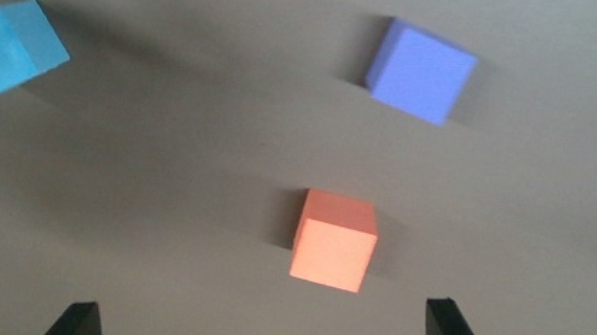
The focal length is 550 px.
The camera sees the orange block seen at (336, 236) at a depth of 46.8 centimetres.
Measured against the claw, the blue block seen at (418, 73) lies right.
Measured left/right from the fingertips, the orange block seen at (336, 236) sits 4.4 centimetres to the right.
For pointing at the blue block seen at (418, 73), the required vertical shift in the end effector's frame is up.
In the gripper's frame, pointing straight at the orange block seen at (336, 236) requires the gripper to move down.
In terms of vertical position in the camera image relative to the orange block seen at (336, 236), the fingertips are further down.
